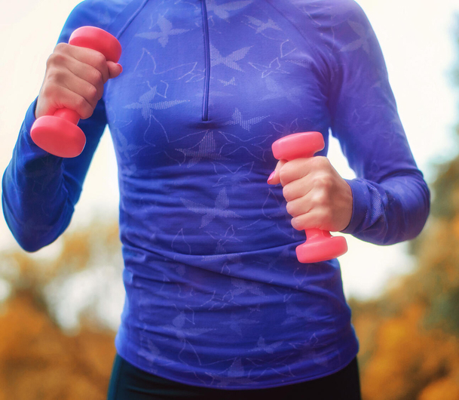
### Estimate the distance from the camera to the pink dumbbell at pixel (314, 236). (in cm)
80.8 cm.

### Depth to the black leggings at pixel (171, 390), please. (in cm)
90.1 cm.

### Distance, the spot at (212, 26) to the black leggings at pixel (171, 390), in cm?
52.9 cm.

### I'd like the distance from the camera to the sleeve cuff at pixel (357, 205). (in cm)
85.7 cm.

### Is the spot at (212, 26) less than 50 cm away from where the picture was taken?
No.

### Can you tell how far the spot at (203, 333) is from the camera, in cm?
89.6 cm.

